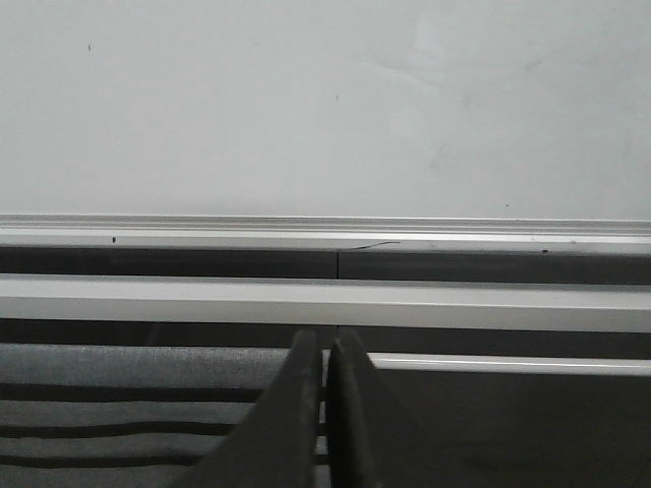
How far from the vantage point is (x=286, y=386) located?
3.36 inches

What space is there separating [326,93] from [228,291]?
12.9cm

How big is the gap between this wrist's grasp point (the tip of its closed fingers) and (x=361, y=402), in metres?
0.035

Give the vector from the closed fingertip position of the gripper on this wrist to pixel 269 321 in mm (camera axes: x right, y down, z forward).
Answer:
(-33, 24, 178)

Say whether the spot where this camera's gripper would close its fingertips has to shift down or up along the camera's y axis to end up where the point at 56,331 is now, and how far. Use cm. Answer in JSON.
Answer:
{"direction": "down", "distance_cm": 3.3}

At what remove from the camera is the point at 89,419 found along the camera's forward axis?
353 mm

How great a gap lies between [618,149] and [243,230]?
7.06 inches

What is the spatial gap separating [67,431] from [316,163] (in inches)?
11.15

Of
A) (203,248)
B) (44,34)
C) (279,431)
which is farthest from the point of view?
(203,248)

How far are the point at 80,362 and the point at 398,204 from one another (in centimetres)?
22.9

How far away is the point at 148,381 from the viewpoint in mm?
330

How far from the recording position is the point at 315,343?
103 millimetres

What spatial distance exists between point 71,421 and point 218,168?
0.784 feet

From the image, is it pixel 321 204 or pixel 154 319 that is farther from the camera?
pixel 154 319

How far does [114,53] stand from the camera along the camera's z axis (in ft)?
0.684

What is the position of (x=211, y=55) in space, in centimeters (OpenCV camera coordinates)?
(-4.7, -6.9, 20.7)

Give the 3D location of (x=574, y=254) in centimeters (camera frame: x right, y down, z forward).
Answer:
(12.7, 1.6, 25.9)

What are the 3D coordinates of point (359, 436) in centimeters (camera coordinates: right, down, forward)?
(0.5, 3.1, 7.2)

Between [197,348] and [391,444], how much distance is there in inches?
10.55

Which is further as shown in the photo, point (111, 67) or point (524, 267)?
point (524, 267)

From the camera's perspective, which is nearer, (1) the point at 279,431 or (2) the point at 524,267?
(1) the point at 279,431

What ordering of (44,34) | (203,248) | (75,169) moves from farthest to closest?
(203,248) → (75,169) → (44,34)

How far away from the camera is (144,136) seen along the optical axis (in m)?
0.229

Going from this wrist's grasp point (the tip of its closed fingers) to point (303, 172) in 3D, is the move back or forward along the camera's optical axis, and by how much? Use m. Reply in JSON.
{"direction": "forward", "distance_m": 0.121}

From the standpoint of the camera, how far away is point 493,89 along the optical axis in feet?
0.690

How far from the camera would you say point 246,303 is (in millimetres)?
282

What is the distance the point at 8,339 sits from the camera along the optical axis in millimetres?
317
